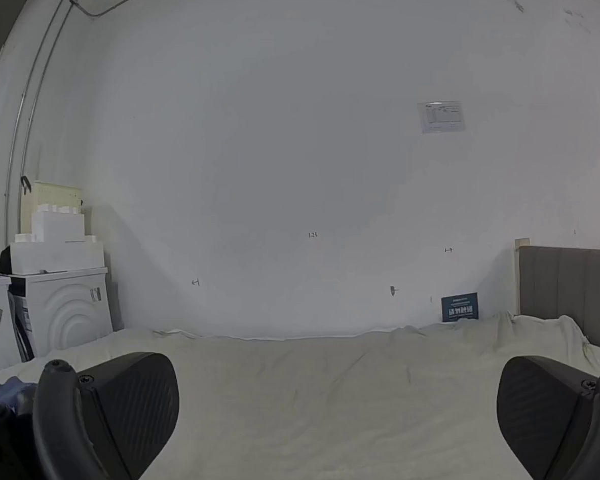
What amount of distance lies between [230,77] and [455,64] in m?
1.230

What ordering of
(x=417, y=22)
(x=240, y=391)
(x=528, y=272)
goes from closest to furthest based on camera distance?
1. (x=240, y=391)
2. (x=528, y=272)
3. (x=417, y=22)

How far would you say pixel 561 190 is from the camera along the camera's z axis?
1011 mm

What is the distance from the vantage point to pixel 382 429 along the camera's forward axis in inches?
20.48

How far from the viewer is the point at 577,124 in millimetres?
963

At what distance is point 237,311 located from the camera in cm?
139.0

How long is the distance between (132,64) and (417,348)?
2.433 m

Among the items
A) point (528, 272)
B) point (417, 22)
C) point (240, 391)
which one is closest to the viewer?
point (240, 391)

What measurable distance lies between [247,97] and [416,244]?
113.5 cm

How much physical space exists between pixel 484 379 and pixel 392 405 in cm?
25.5

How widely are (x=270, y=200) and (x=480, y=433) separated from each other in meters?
1.205

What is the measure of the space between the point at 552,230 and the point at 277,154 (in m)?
1.422

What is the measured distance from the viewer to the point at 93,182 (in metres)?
1.659

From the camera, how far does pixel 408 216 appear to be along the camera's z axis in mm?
1206

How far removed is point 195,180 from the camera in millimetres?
1453

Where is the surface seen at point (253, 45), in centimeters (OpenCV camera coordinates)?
(-30.6, -109.8, 139.5)

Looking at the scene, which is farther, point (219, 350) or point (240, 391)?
point (219, 350)

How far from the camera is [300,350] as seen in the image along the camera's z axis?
1070 mm

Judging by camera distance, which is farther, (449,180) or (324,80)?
(324,80)

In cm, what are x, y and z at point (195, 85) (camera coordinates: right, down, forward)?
(-64.7, -88.8, 147.6)

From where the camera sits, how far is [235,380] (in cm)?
83.7

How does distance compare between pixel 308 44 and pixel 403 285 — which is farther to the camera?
pixel 308 44

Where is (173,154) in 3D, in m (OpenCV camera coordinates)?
(-0.727, -0.465, 1.492)
